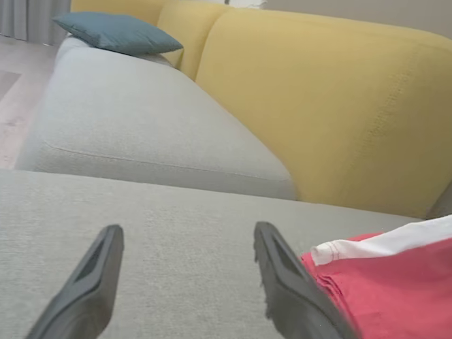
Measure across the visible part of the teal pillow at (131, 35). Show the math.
Actual span ≈ 64.3 cm
Edges: (53, 20), (182, 45)
Apparent span = sqrt((182 - 53)^2 + (45 - 20)^2) = 131 px
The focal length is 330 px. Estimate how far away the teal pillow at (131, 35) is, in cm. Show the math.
Distance = focal length * actual span / apparent span = 330 * 64.3 / 131 = 162.0 cm
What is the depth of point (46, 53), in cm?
281.5
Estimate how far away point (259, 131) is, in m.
0.959
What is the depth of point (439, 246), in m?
0.243
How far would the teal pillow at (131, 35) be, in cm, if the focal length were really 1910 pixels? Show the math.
Distance = focal length * actual span / apparent span = 1910 * 64.3 / 131 = 937.5 cm
